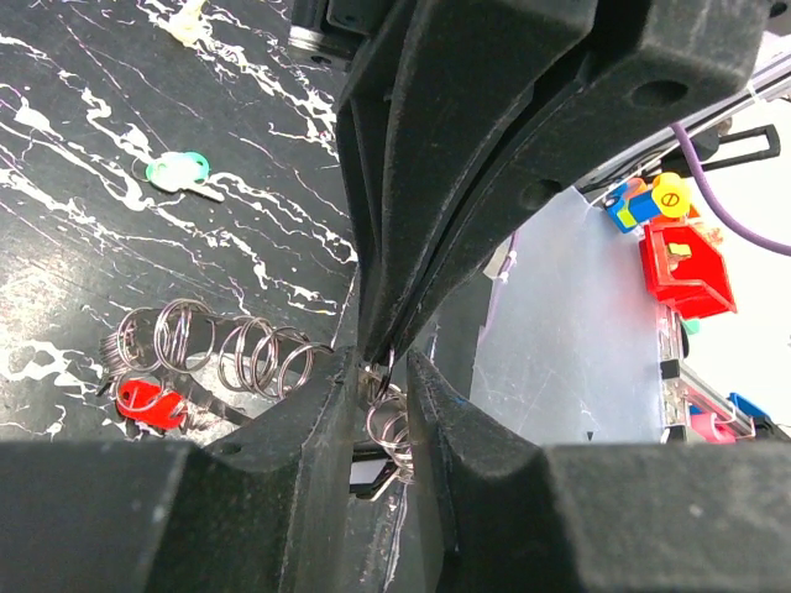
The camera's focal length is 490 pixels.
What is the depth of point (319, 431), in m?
0.09
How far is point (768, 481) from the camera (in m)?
0.03
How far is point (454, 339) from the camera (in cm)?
48.6
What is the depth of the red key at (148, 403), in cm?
28.4
